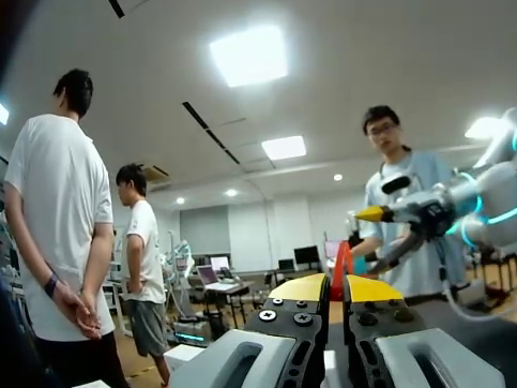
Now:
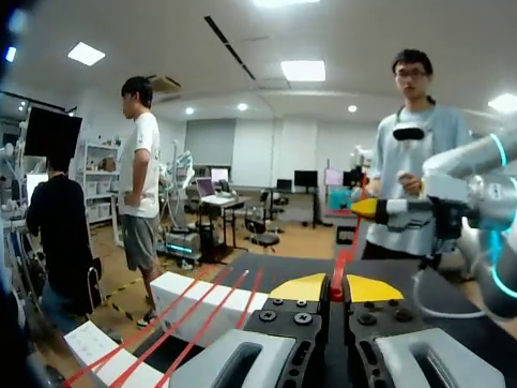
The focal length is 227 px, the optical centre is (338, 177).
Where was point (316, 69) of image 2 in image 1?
[295, 144]
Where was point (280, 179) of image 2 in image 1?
[281, 260]
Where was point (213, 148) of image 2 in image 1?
[209, 237]
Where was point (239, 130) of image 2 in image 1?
[232, 216]
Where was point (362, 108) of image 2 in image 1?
[347, 175]
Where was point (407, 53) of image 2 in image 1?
[373, 110]
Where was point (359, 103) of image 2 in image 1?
[343, 170]
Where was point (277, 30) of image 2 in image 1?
[253, 111]
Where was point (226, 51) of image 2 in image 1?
[207, 137]
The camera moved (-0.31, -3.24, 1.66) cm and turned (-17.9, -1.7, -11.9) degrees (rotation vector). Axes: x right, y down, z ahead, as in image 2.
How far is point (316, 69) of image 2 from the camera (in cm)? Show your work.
Match in image 1: (295, 144)
Lens distortion: too large to triangulate
Estimated depth ≈ 288.1 cm
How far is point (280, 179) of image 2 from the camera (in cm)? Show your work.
Match in image 1: (281, 260)
Lens distortion: too large to triangulate
Estimated depth ≈ 486.9 cm
